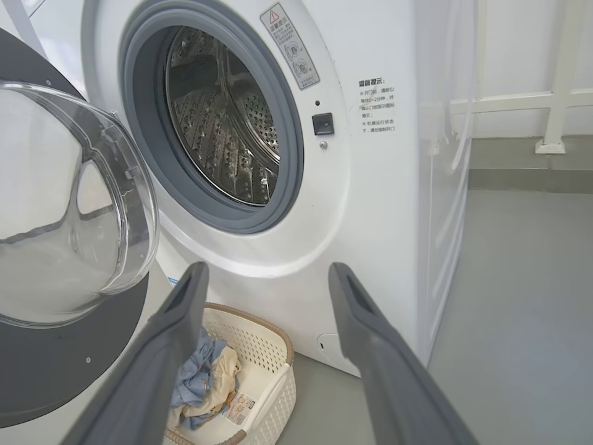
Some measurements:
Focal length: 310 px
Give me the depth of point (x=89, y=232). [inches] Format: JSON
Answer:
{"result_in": 12.2}
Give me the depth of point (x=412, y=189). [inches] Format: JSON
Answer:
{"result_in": 11.4}
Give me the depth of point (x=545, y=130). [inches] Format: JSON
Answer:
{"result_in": 34.9}
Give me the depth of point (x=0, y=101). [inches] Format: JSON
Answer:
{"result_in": 9.8}
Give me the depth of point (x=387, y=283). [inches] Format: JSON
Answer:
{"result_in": 14.4}
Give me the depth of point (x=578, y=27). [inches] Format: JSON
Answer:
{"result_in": 29.5}
